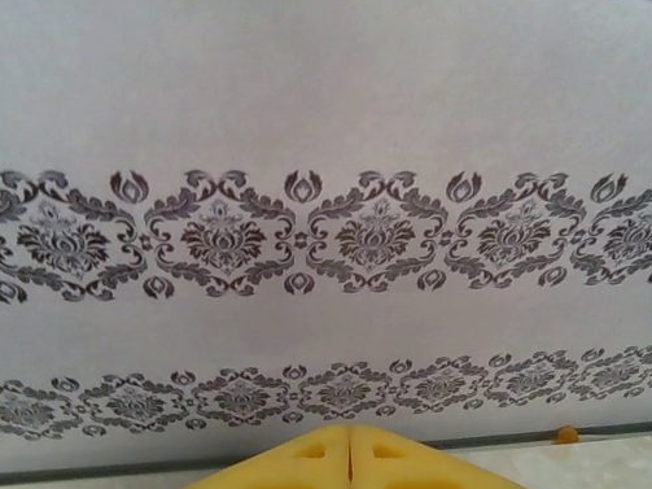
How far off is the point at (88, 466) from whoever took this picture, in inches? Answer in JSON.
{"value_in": 13.1}
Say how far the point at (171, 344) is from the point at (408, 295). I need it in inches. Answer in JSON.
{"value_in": 4.6}
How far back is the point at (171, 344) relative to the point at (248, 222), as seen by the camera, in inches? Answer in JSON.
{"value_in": 2.2}
